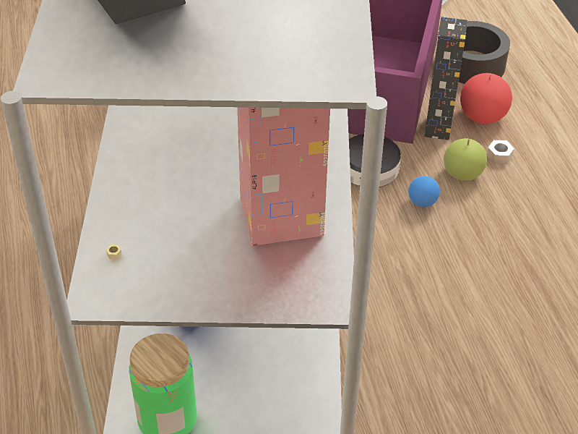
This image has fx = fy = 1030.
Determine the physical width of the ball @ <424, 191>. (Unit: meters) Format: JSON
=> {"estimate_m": 0.04}
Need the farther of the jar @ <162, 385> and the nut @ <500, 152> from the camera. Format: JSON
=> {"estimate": "nut"}
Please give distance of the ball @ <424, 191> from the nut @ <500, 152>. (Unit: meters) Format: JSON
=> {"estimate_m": 0.16}
